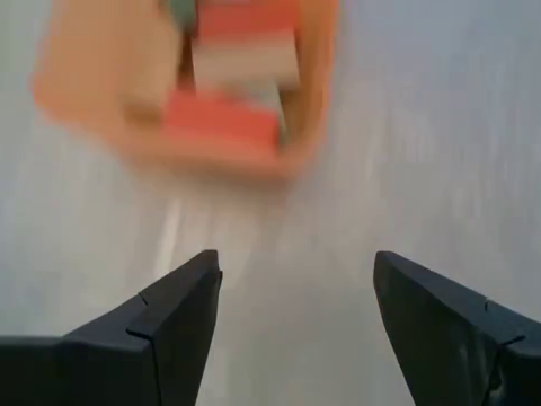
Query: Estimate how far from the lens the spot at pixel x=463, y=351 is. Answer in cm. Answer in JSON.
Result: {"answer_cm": 6.6}
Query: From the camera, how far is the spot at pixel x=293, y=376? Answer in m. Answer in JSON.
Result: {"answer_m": 0.193}
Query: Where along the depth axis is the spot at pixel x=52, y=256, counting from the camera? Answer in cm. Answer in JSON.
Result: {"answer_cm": 20.3}
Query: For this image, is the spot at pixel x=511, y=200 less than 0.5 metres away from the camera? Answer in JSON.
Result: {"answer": true}
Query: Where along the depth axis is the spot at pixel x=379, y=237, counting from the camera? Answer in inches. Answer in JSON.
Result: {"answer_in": 8.3}
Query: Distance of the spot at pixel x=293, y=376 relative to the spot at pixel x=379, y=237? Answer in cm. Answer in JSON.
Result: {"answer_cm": 9.0}
